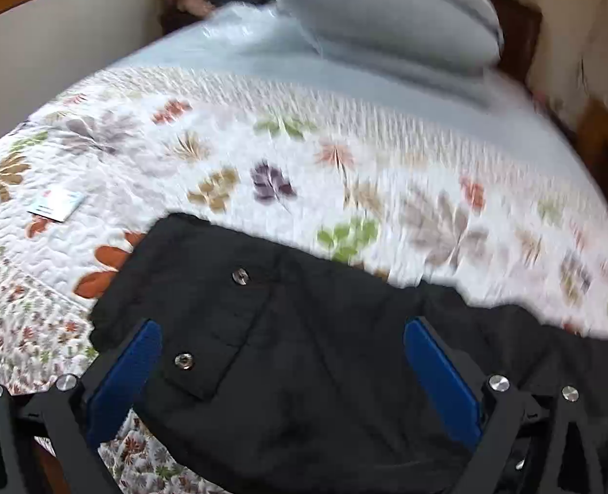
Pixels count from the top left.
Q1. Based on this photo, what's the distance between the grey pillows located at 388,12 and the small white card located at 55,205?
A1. 90.0 centimeters

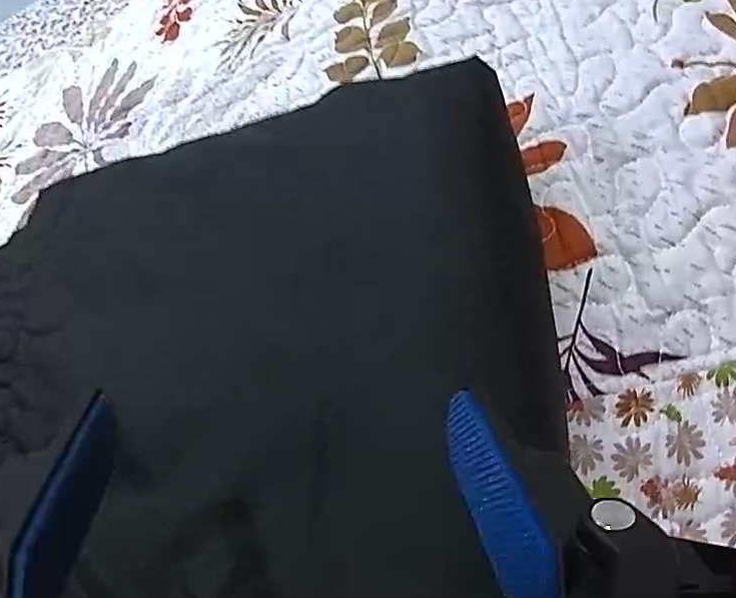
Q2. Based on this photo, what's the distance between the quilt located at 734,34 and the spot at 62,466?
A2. 29.0 centimeters

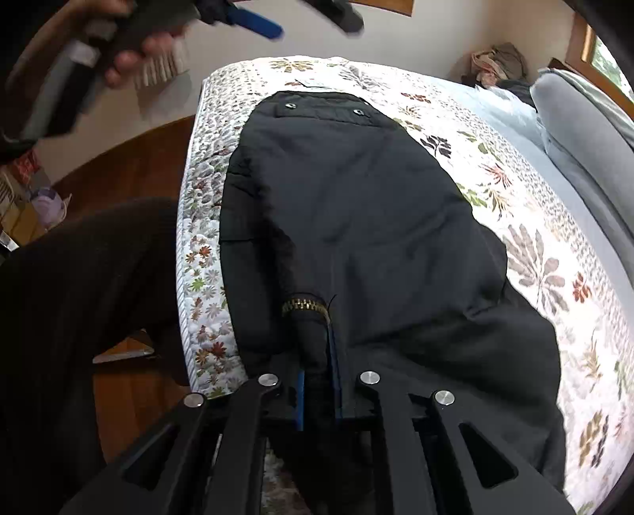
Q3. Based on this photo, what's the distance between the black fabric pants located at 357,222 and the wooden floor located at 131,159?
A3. 149.0 centimeters

